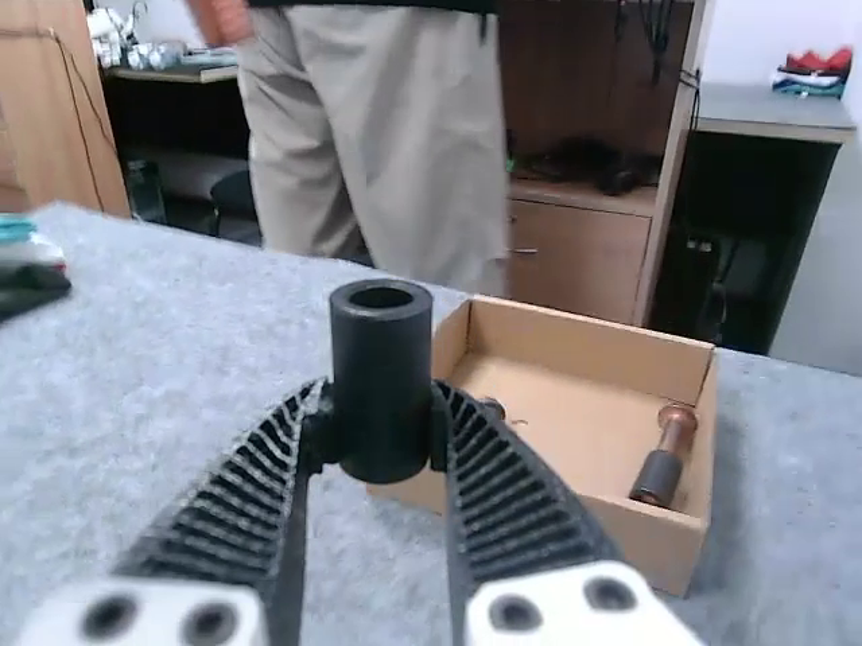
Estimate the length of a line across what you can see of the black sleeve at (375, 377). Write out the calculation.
True size ≈ 4.1 cm
Endpoints: (375, 279), (375, 483)
Size in pixels = 483 - 279 = 204 px
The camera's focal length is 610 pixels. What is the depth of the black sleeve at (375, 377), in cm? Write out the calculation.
Distance from the camera = focal length × true size / size in pixels = 610 × 4.1 / 204 = 12.3 cm
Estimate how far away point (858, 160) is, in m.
1.23
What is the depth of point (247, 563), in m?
0.08
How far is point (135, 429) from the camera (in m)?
0.36
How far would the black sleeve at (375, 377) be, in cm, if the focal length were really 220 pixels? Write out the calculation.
Distance from the camera = focal length × true size / size in pixels = 220 × 4.1 / 204 = 4.4 cm
